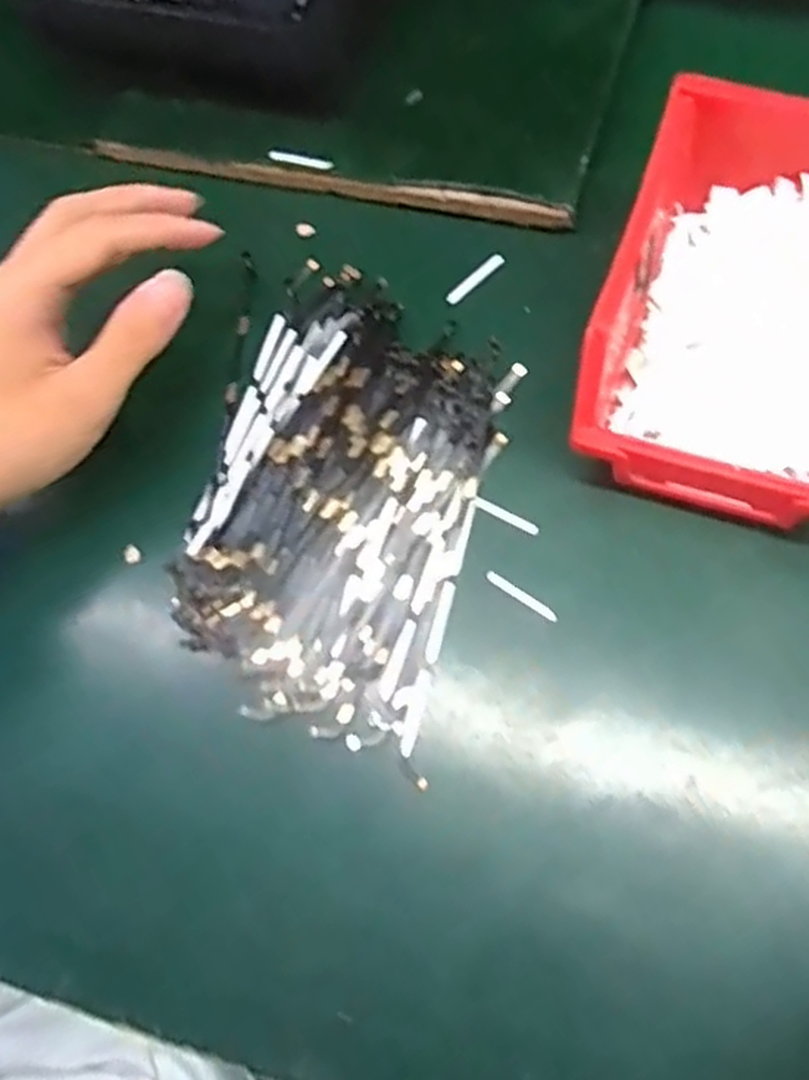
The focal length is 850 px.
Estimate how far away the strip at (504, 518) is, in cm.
34.2
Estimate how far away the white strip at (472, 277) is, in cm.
38.2
